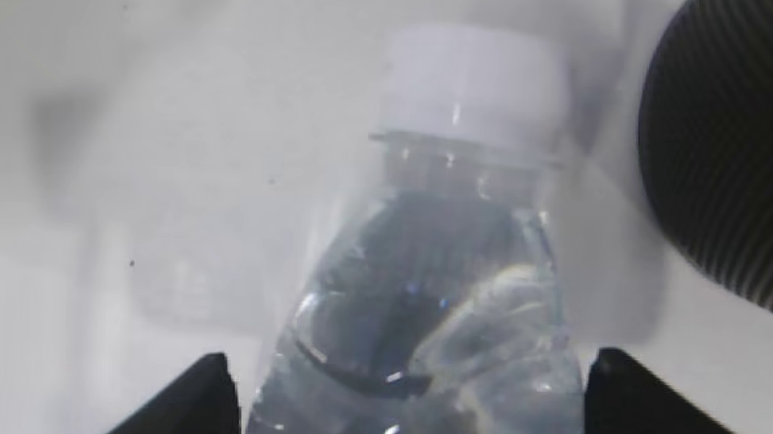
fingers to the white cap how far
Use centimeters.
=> 6 centimeters
